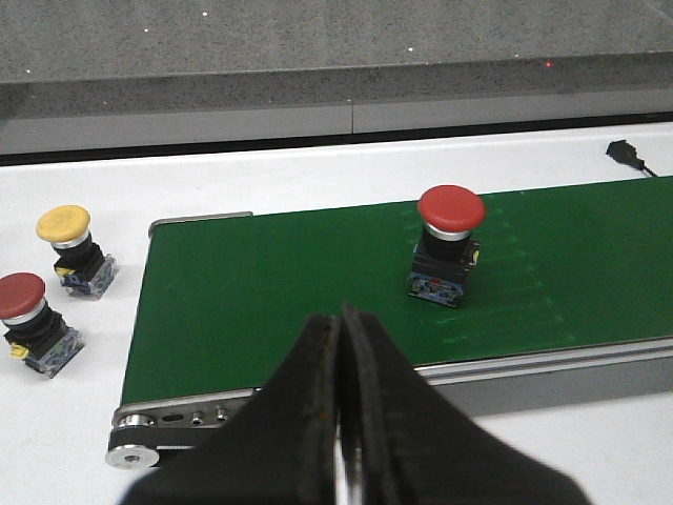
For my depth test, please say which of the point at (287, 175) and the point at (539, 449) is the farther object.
the point at (287, 175)
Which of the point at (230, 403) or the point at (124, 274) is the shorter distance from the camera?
the point at (230, 403)
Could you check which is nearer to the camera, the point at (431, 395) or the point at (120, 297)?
the point at (431, 395)
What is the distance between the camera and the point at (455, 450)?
6.6 centimeters
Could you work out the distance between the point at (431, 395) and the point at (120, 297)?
40.7 centimeters
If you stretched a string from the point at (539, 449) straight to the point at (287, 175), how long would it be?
34.8 centimeters
